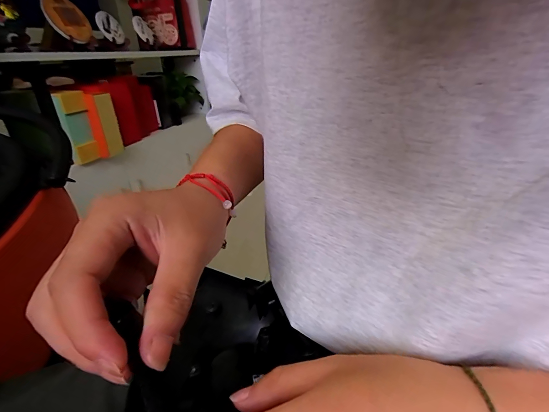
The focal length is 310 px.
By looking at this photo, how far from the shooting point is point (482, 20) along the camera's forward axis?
12.7 cm

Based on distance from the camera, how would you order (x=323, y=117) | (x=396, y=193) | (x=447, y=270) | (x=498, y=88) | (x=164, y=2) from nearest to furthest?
(x=498, y=88), (x=447, y=270), (x=396, y=193), (x=323, y=117), (x=164, y=2)

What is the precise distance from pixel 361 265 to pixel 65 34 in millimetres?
1350

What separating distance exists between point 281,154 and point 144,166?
1.423 m

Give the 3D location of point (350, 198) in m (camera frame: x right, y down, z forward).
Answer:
(0.052, -0.006, 0.207)

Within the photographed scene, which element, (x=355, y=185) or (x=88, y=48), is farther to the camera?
(x=88, y=48)

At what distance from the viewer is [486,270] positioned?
136mm

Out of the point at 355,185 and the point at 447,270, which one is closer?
the point at 447,270

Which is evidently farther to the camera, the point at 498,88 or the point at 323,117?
the point at 323,117

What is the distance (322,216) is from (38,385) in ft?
1.024

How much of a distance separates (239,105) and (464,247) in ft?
0.793

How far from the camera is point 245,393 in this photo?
16.5 centimetres

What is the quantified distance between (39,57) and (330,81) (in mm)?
1339

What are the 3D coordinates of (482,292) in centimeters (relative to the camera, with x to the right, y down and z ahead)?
(9.5, 3.9, 13.8)

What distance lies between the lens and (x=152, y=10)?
1.583m

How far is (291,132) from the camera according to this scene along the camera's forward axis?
223mm

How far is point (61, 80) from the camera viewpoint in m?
1.796

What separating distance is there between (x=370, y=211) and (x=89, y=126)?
127.9 cm

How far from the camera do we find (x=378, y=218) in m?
0.195

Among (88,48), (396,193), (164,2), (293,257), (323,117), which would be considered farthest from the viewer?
(164,2)

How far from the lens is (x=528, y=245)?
12.2cm

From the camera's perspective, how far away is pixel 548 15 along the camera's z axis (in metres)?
0.112

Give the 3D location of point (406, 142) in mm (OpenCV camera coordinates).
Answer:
(75, -36, 170)
